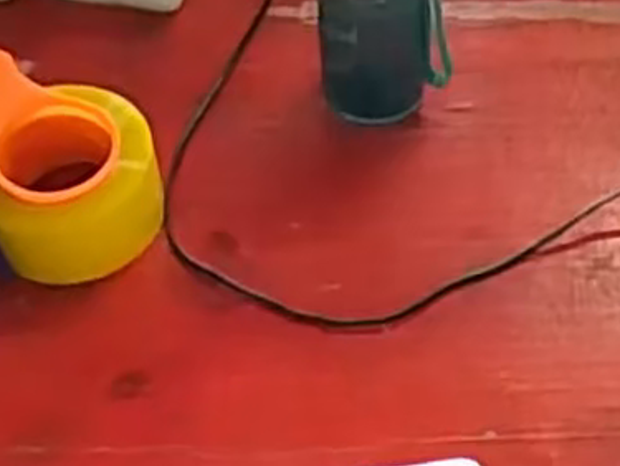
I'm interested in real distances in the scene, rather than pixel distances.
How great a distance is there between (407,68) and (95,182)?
0.682 ft

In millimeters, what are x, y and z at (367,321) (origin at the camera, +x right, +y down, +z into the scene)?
(35, 54, 691)

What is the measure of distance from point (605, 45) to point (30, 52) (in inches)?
16.07

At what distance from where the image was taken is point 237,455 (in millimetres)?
656

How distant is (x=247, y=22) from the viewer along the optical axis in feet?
2.70

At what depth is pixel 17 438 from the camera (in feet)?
2.14

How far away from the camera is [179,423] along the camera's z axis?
0.66 m

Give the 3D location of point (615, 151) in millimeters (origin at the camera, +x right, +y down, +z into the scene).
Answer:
(205, -55, 752)

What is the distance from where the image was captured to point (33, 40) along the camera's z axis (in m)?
0.83

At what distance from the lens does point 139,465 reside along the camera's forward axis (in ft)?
2.13

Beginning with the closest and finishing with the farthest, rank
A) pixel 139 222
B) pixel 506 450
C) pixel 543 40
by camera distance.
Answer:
pixel 506 450
pixel 139 222
pixel 543 40

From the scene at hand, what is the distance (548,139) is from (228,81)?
223 millimetres

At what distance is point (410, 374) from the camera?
0.67 metres

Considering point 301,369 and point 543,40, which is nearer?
point 301,369

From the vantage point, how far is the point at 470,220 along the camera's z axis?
72.1 centimetres

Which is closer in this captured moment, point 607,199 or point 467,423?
point 467,423

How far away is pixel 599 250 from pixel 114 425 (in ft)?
1.03

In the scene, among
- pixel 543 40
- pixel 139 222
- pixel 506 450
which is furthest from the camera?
pixel 543 40

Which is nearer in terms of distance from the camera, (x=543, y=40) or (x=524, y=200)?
(x=524, y=200)

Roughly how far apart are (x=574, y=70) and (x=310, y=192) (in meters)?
0.21

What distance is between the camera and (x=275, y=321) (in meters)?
0.69

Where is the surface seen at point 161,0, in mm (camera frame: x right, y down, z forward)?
(-105, -166, 834)
